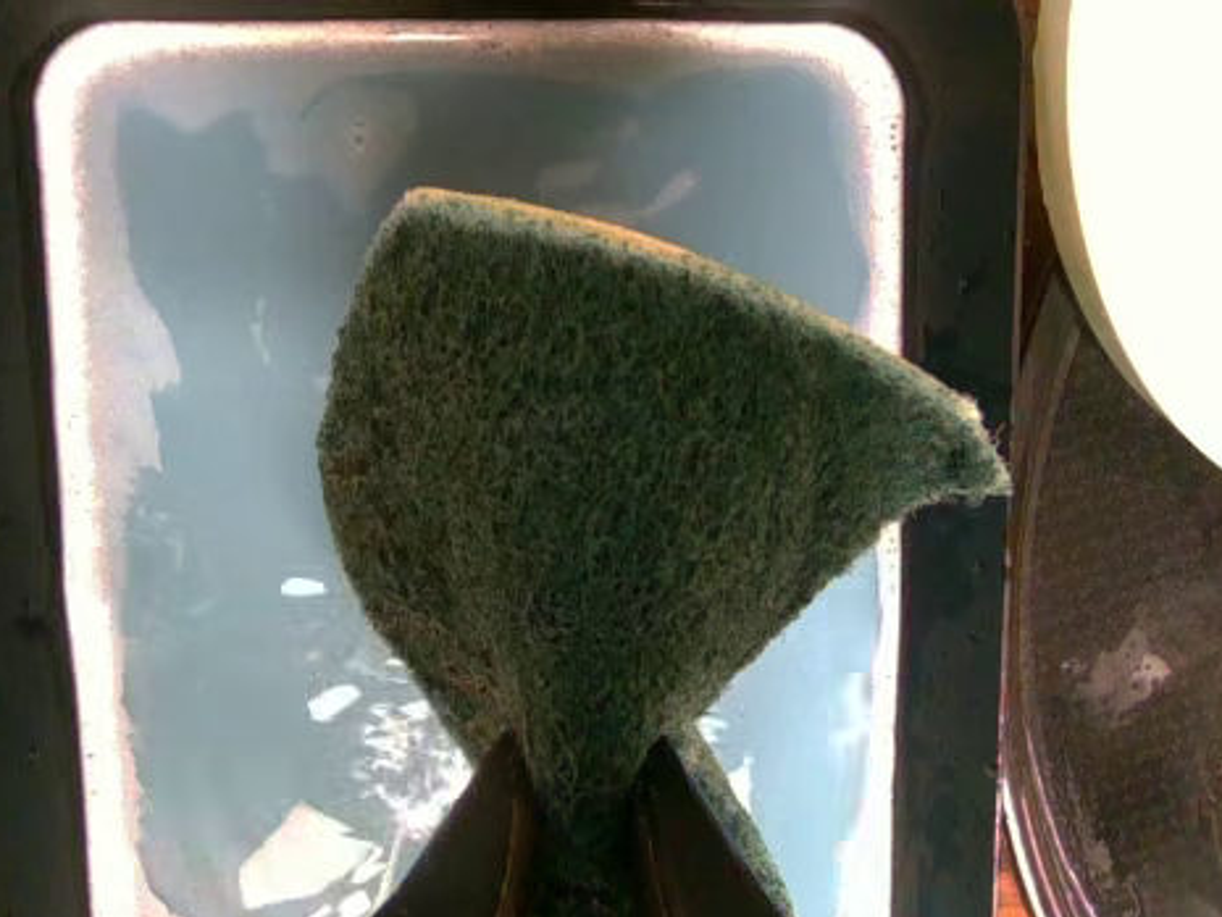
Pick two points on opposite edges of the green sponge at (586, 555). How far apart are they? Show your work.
Physical size: about 5.9 cm
Edges: (480, 754), (739, 273)
Size in the image = sqrt((739 - 480)^2 + (754 - 273)^2) = 546 px
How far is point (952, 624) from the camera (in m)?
0.176
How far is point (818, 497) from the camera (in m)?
0.085
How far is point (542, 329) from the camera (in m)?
0.082
